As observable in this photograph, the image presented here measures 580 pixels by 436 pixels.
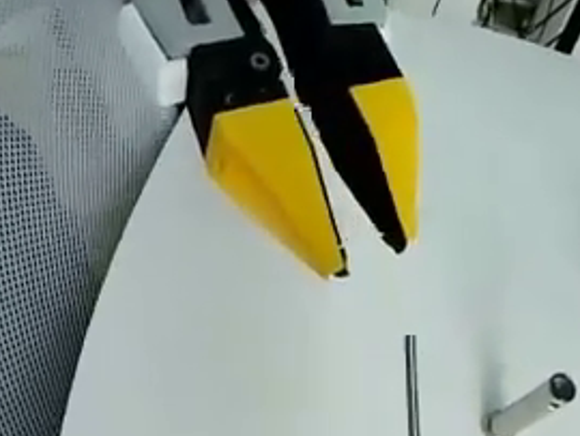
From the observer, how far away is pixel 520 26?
222.1 centimetres

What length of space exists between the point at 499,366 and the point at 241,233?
0.161 m

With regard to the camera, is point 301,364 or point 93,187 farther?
point 93,187

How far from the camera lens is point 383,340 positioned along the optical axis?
8.71 inches

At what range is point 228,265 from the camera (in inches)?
9.72

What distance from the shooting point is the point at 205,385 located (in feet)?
0.665

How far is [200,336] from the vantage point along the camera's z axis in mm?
219

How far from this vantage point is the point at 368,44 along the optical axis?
5.08 inches

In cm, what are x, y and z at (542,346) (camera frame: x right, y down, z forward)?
(13.9, 7.2, 21.9)

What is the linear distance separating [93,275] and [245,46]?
0.678ft

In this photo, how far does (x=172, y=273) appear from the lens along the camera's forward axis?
0.242 metres

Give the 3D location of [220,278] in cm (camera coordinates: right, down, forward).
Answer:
(-3.8, 3.1, 24.1)

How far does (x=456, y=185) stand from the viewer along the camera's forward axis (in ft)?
0.974

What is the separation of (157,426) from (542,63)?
510mm

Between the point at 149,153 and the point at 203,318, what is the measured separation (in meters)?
0.141

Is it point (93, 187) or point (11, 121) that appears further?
point (93, 187)

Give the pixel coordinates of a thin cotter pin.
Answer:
(411,398)

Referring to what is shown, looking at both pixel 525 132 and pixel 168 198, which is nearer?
pixel 168 198
